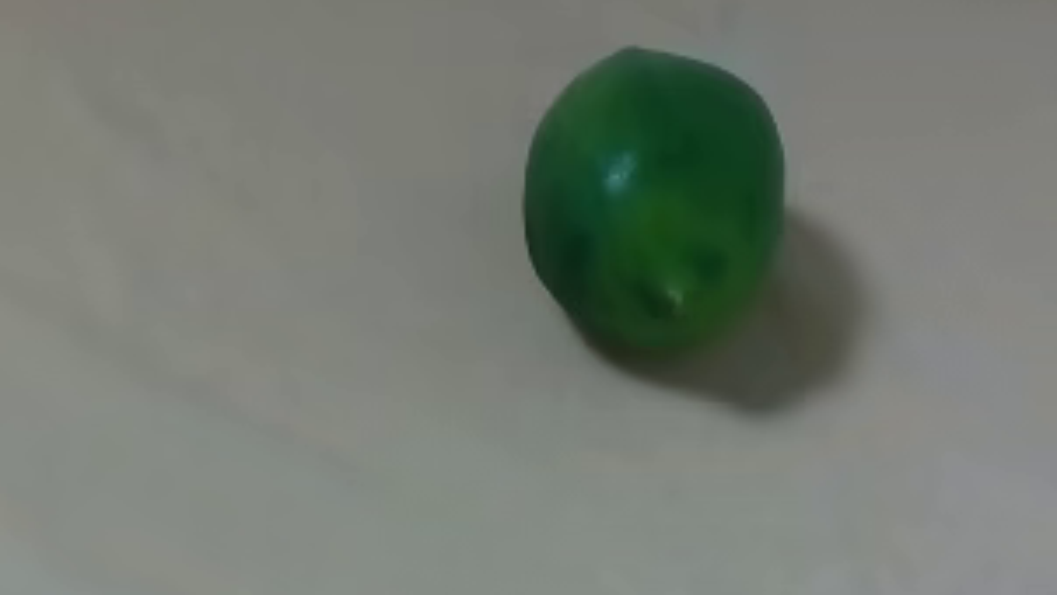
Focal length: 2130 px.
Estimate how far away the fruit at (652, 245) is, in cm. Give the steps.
Physical size ≈ 7.3 cm
Opposite edges: (652, 50), (652, 351)
Size in pixels = 351 - 50 = 301 px
Depth = focal length × physical size / size in pixels = 2130 × 7.3 / 301 = 51.7 cm
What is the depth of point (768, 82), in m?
0.619
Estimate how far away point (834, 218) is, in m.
0.581
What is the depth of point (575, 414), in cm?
53.1
